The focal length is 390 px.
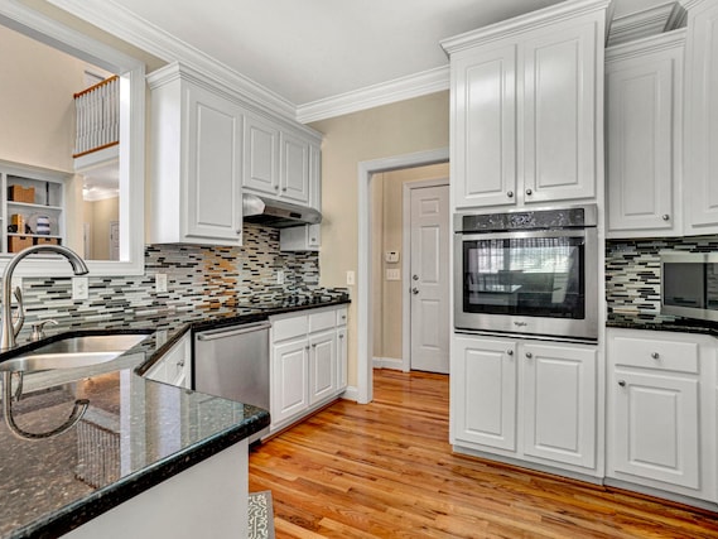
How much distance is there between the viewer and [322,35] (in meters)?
2.55

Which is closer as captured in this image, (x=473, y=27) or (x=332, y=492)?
(x=332, y=492)

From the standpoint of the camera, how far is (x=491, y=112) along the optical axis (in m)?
2.35

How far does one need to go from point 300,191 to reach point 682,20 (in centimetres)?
271

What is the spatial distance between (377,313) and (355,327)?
4.36 feet

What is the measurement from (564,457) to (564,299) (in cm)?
86

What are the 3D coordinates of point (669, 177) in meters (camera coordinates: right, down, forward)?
(1.74, -0.52, 2.24)

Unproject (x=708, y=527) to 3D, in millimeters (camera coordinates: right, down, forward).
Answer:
(1593, 1175, 1828)

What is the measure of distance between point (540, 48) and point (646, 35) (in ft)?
2.65

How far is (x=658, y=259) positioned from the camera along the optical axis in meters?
2.50

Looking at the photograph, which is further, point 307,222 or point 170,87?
point 307,222

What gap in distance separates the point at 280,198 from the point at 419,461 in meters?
2.15

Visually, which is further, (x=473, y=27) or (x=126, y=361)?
(x=473, y=27)

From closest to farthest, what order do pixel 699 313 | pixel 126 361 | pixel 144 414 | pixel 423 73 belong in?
pixel 144 414, pixel 126 361, pixel 699 313, pixel 423 73

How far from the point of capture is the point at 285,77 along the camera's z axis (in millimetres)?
3076

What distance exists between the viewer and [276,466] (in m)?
2.34

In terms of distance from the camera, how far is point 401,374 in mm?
4486

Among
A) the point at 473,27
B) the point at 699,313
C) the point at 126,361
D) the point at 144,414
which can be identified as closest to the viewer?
the point at 144,414

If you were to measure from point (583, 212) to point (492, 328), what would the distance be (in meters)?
0.80

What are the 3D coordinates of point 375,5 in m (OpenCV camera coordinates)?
(0.09, -1.51, 2.26)

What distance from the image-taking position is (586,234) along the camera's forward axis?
6.98 ft

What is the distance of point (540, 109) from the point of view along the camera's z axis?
2.23m

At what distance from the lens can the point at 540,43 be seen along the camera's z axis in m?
2.22
